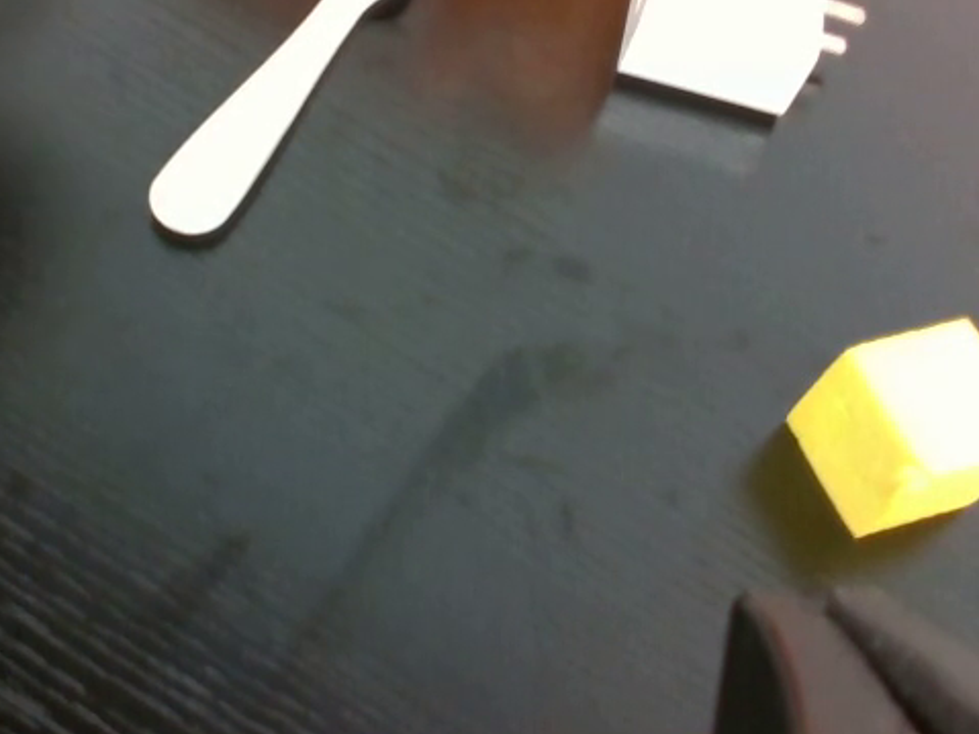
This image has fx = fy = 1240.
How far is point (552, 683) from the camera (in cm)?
28.3
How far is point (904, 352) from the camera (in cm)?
30.0
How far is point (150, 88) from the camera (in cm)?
36.2
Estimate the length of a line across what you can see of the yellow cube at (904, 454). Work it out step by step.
Real size ~ 4.9 cm
Edges: (871, 339), (924, 520)
Apparent size = sqrt((924 - 871)**2 + (520 - 339)**2) = 189 px
